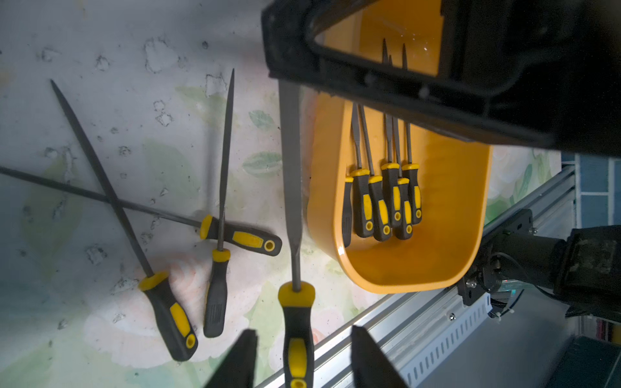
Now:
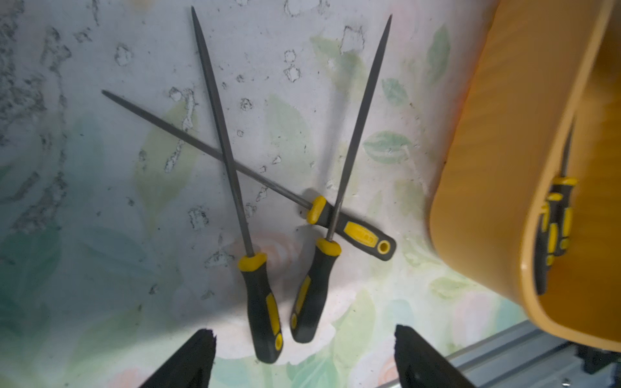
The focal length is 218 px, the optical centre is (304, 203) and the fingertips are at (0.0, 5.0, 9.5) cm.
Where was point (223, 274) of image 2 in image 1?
[131, 296]
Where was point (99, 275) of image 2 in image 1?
[1, 324]
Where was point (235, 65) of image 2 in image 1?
[107, 120]
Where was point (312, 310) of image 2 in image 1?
[215, 309]
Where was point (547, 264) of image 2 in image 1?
[407, 233]
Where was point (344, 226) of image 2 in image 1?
[232, 236]
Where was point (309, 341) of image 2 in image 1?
[219, 335]
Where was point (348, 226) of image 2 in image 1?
[235, 235]
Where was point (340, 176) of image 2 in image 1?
[219, 196]
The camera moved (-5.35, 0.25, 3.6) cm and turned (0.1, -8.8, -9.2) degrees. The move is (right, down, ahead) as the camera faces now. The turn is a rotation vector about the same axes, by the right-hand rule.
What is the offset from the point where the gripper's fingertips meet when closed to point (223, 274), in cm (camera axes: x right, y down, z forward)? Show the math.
Same point in image 1: (131, 296)
Lens distortion: small
With the camera's turn undone = (131, 296) rotated by (-0.1, 8.8, 9.2) degrees = (169, 263)
Parallax in x = 169 - 223 = -54 px
Pixels from centre = 169 - 304 = -135 px
Depth = (focal length * move right - pixels from centre * move ahead) / parallax = (218 * (-5.35) - (-135) * 3.6) / (-54) = (-1166.3 - (-486)) / (-54) = -680.3 / (-54) = 12.6 cm
Right of the camera: about -4.7 cm
Down from the camera: about 3.9 cm
From the fingertips = (right, down, depth) - fingertips = (-4.7, 3.9, 12.6) - (0.0, 5.0, 9.5) = (-4.7, -1.1, 3.1) cm
Between the fingers? no
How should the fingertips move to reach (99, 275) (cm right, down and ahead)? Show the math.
Same point in image 1: (1, 324)
Lens distortion: small
With the camera's turn undone = (1, 324) rotated by (-0.1, 8.8, 9.2) degrees = (70, 265)
Parallax in x = 70 - 99 = -29 px
Pixels from centre = 70 - 304 = -234 px
Depth = (focal length * move right - pixels from centre * move ahead) / parallax = (218 * (-5.35) - (-234) * 3.6) / (-29) = (-1166.3 - (-842.4)) / (-29) = -323.9 / (-29) = 11.2 cm
Right of the camera: about -10.6 cm
Down from the camera: about 3.5 cm
From the fingertips = (right, down, depth) - fingertips = (-10.6, 3.5, 11.2) - (0.0, 5.0, 9.5) = (-10.6, -1.5, 1.7) cm
Between the fingers? no
